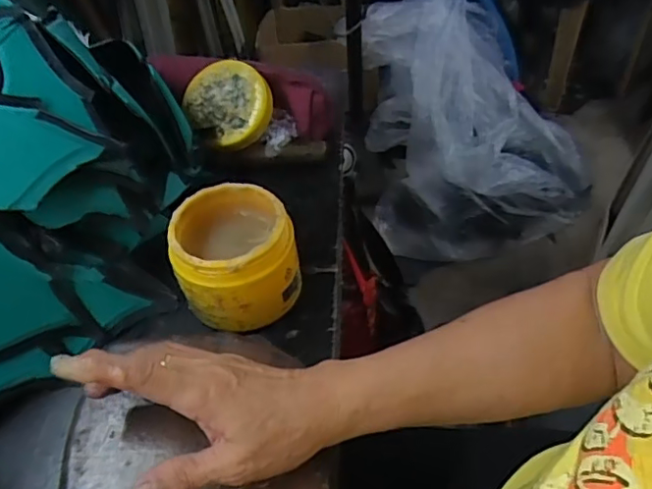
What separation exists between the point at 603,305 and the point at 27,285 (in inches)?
15.53

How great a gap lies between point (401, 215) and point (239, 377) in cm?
115.9

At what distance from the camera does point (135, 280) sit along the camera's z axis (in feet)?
1.567

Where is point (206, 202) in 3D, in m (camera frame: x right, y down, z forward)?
(-0.095, -0.033, 0.457)

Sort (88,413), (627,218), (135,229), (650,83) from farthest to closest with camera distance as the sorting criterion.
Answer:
(650,83) → (627,218) → (135,229) → (88,413)

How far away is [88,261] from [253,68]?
0.254m

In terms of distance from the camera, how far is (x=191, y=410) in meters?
0.330

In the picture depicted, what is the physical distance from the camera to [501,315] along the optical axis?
38.6 cm

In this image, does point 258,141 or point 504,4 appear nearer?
point 258,141

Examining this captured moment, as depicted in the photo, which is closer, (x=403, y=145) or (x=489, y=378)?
(x=489, y=378)

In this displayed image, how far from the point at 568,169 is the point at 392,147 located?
18.00 inches

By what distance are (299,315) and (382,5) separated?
1255mm

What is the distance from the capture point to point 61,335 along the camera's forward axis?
442 mm

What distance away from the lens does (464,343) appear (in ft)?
1.232

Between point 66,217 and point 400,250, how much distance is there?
1.082m

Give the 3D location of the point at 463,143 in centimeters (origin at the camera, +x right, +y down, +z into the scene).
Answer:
(33.7, -24.6, 140.3)

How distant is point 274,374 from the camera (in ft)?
1.186

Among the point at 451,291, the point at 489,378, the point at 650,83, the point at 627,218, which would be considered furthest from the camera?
the point at 650,83

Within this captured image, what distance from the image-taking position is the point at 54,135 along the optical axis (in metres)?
0.414

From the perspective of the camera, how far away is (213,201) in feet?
1.505

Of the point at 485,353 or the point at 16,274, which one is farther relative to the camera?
the point at 16,274

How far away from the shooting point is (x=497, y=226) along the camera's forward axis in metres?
1.395

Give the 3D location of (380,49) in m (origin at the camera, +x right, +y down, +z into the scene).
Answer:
(0.145, -0.517, 1.524)
